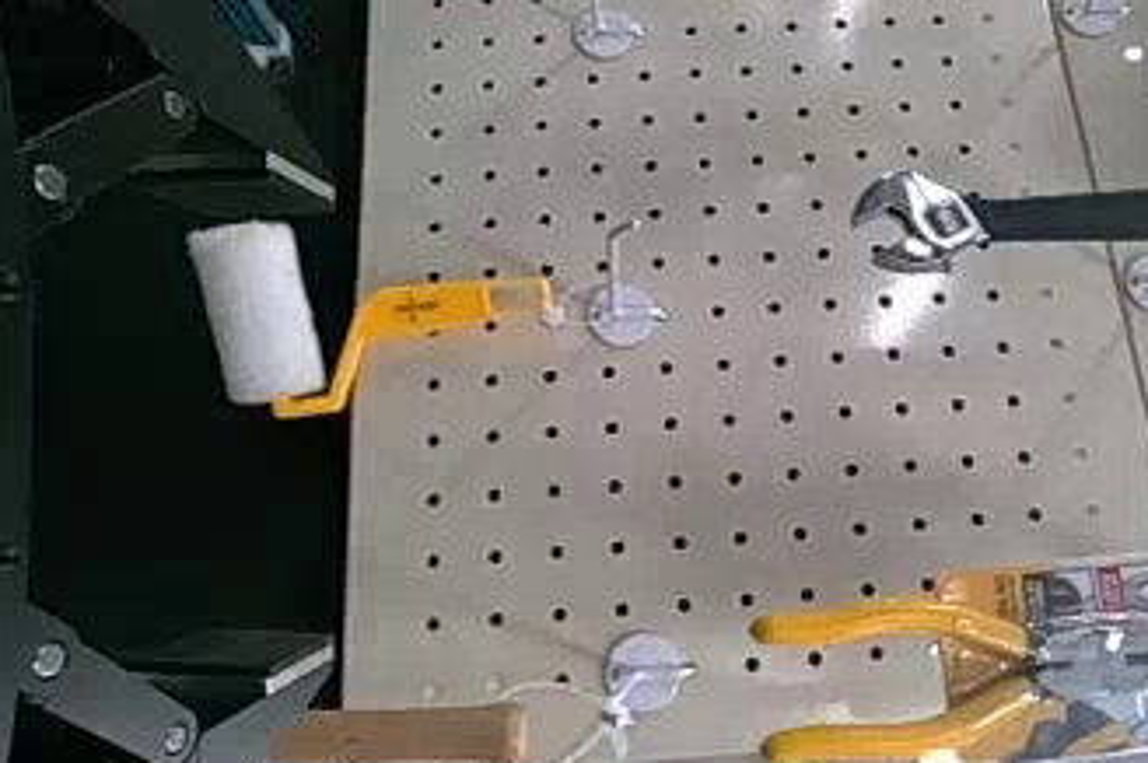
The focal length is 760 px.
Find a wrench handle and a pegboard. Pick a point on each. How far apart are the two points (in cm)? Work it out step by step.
Wrench handle: pixel (1132, 215), depth ≈ 30.7 cm
Pegboard: pixel (866, 428), depth ≈ 37.5 cm
Offset across the image ≈ 12.7 cm
Depth offset = 37.5 − 30.7 = 6.8 cm
Total distance = √(offset across the image² + depth offset²) = √(12.7² + 6.8²) = 14.4 cm
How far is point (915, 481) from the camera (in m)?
0.37
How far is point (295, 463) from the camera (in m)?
0.38
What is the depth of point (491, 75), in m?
0.42
